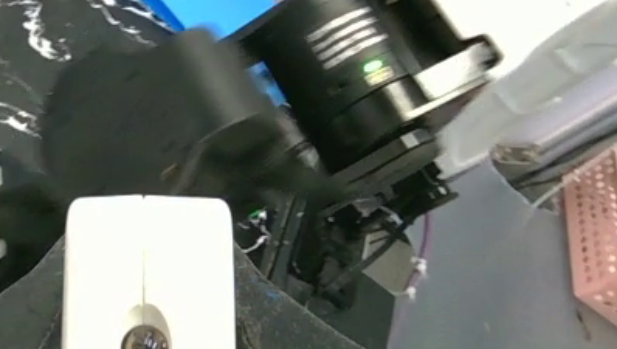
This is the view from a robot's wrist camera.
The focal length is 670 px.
The camera sees the point at (33,27) at a depth of 55.9 cm.
From the lens, the point at (341,31) is about 26.7 cm away.
The estimated depth of the point at (320,293) from the camera is 60.9 cm.
The camera sees the point at (473,241) at a depth of 80.7 cm.
By my estimate, the point at (103,152) is 20.1 cm from the camera.
